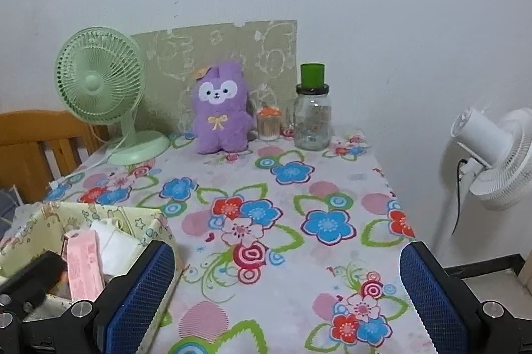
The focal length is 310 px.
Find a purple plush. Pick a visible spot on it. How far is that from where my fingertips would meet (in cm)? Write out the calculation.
Where the fingertips would meet: at (288, 245), depth ~ 12.9 cm
Purple plush: at (220, 126), depth ~ 66.6 cm
Ahead = object depth - fingertip depth = 66.6 - 12.9 = 53.7 cm
Right of the fingertips ~ -14.6 cm
Down from the fingertips ~ -11.2 cm
Distance = sqrt(ahead**2 + right**2 + down**2) = sqrt(53.7**2 + (-14.6)**2 + (-11.2)**2) = 56.8 cm
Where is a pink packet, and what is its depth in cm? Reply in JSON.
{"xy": [83, 268], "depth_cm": 25.4}
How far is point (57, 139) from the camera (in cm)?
78.1
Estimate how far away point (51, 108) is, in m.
0.761
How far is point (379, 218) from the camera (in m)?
0.461
